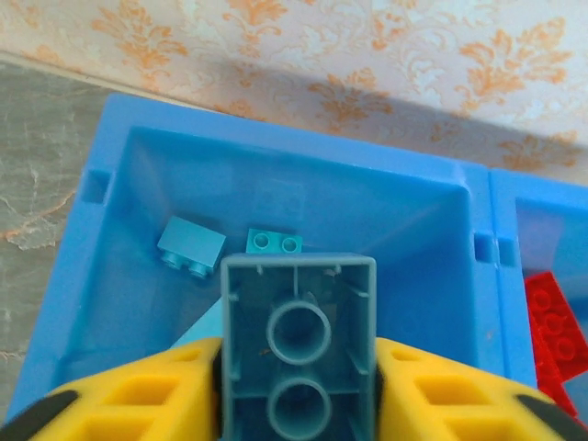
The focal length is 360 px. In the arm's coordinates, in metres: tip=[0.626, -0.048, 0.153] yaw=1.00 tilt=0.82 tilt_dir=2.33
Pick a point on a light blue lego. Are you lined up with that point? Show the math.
Light blue lego: at (298, 312)
Where the gripper would land if lowered vertically: (294, 355)
Error right in the picture ≈ -0.003 m
Error up in the picture ≈ 0.010 m
Picture right, in the arm's axes = (cos(yaw), sin(yaw)) = (cos(1.00), sin(1.00)) = (0.540, 0.841)
Picture up, in the arm's axes = (-sin(yaw), cos(yaw)) = (-0.841, 0.540)
Move = error right · picture right + error up · picture up = -0.003 · (0.540, 0.841) + 0.010 · (-0.841, 0.540) = (-0.010, 0.003) m
Target = tip + move = (0.626, -0.048) + (-0.010, 0.003) = (0.616, -0.045) m
Distance to move = √((-0.010)² + 0.003²) = 0.010 m
Lined up (within 0.02 m)? 0.010 < 0.02, so yes
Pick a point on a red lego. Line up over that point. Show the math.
Red lego: at (551, 317)
Where the gripper would land if lowered vertically: (294, 355)
Error right in the picture ≈ 0.196 m
Error up in the picture ≈ 0.019 m
Picture right, in the arm's axes = (cos(yaw), sin(yaw)) = (cos(1.00), sin(1.00)) = (0.540, 0.841)
Picture up, in the arm's axes = (-sin(yaw), cos(yaw)) = (-0.841, 0.540)
Move = error right · picture right + error up · picture up = 0.196 · (0.540, 0.841) + 0.019 · (-0.841, 0.540) = (0.090, 0.175) m
Target = tip + move = (0.626, -0.048) + (0.090, 0.175) = (0.716, 0.127) m
Distance to move = √(0.090² + 0.175²) = 0.197 m
Lined up already (within 0.02 m)? 0.197 ≥ 0.02, so no
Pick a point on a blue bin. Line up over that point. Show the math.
Blue bin: at (119, 277)
Where the gripper would land if lowered vertically: (294, 355)
Error right in the picture ≈ -0.056 m
Error up in the picture ≈ 0.028 m
Picture right, in the arm's axes = (cos(yaw), sin(yaw)) = (cos(1.00), sin(1.00)) = (0.540, 0.841)
Picture up, in the arm's axes = (-sin(yaw), cos(yaw)) = (-0.841, 0.540)
Move = error right · picture right + error up · picture up = -0.056 · (0.540, 0.841) + 0.028 · (-0.841, 0.540) = (-0.054, -0.032) m
Target = tip + move = (0.626, -0.048) + (-0.054, -0.032) = (0.572, -0.080) m
Distance to move = √((-0.054)² + (-0.032)²) = 0.063 m
Lined up already (within 0.02 m)? 0.063 ≥ 0.02, so no
